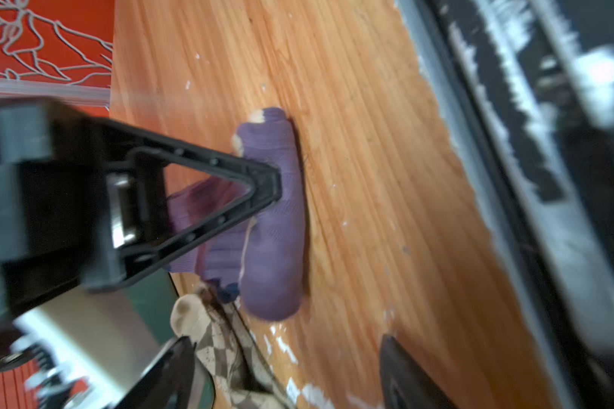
which direction should the robot hand go, and how much, to face the purple sock at (x=272, y=220) straight on
=> 0.3 cm left, 2.4 cm up
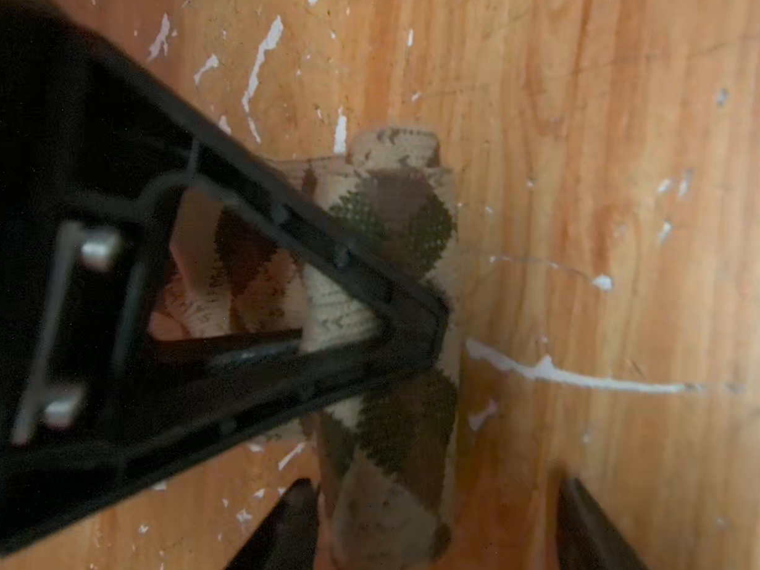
which direction should the robot hand go, and how much, to face the argyle sock at (x=393, y=449) straight on
=> 0.7 cm left, 1.0 cm up
